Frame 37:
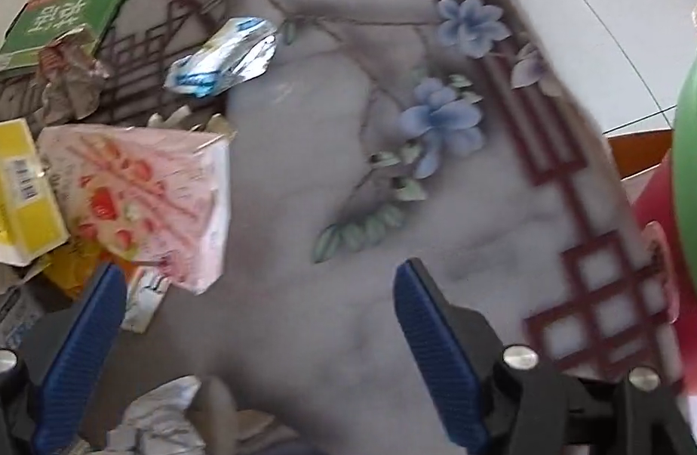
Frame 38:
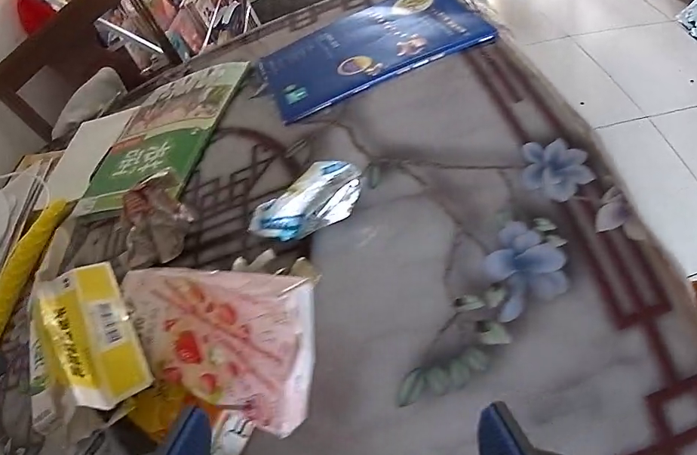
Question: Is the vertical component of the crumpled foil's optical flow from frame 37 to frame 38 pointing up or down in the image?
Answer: down

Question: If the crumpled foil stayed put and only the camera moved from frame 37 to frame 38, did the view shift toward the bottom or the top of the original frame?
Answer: the top

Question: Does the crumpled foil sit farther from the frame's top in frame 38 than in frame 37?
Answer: yes

